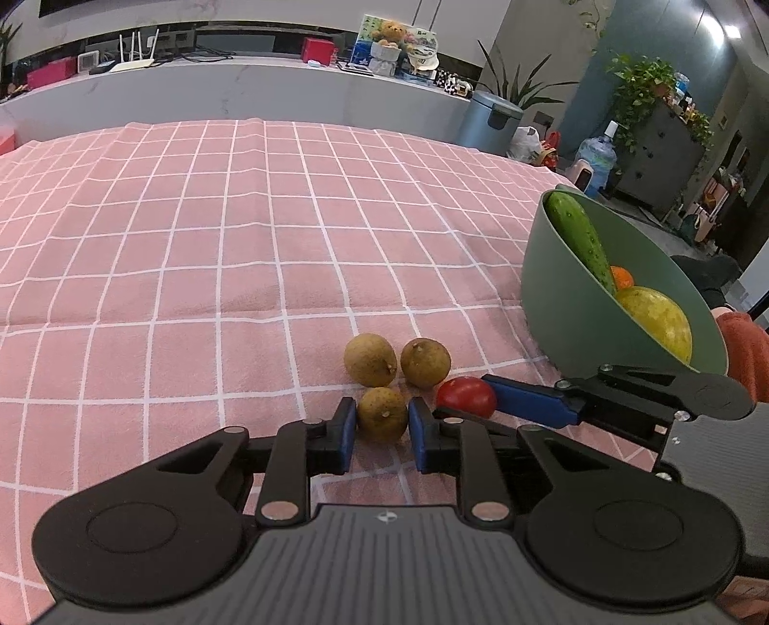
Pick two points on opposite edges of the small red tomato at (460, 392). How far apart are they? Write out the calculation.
Physical size ≈ 3.0 cm
Opposite edges: (439, 387), (496, 402)
Apparent size = √((496 − 439)² + (402 − 387)²) = 59 px
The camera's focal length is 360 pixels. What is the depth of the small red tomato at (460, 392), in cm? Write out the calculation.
Distance from the camera = focal length × physical size ÷ apparent size = 360 × 3.0 ÷ 59 = 18.3 cm
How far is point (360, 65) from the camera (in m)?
1.412
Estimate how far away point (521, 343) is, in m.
0.239
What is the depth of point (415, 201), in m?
0.337
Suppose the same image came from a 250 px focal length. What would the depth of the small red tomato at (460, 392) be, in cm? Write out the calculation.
Distance from the camera = focal length × physical size ÷ apparent size = 250 × 3.0 ÷ 59 = 12.7 cm
